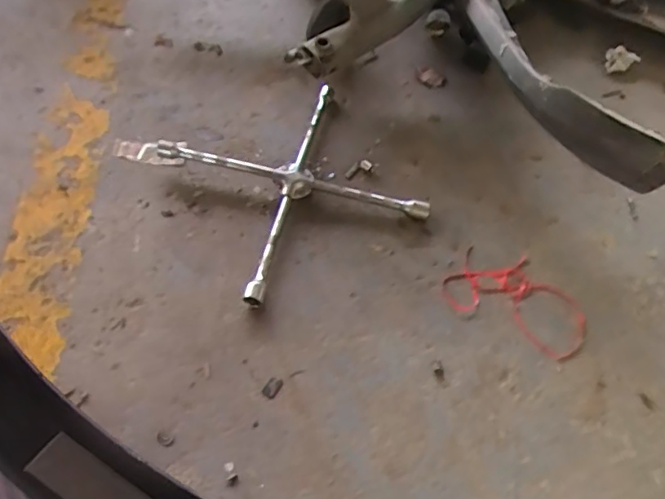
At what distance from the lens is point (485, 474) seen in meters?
0.70

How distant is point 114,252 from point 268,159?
0.961 feet

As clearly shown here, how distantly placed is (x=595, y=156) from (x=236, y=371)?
582 mm

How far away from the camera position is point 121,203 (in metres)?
0.88

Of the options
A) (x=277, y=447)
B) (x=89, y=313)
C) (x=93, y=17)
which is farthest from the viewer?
(x=93, y=17)

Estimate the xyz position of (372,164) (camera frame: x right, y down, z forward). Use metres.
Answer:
(0.067, -0.144, 0.932)

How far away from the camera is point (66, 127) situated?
0.94 metres

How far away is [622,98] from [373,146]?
52.4 centimetres

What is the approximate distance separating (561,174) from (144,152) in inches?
27.88

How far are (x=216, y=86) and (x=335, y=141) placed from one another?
8.94 inches

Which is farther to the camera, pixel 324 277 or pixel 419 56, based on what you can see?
pixel 419 56

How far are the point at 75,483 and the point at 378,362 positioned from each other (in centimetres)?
52.9

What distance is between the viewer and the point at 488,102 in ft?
3.45

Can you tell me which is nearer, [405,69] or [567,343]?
[567,343]

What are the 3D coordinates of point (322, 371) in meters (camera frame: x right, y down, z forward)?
(-0.013, 0.167, 0.757)

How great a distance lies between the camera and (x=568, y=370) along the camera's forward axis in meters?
0.78

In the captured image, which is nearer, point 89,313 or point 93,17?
point 89,313

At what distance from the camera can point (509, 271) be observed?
858 millimetres

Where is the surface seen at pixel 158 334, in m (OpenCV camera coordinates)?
(-0.239, 0.117, 0.759)

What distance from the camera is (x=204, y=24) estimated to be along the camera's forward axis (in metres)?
1.07

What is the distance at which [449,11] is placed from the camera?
114.2 cm

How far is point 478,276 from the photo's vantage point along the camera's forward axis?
85.0 cm

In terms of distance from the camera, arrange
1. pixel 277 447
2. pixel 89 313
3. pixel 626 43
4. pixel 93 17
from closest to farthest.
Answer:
pixel 277 447 < pixel 89 313 < pixel 93 17 < pixel 626 43
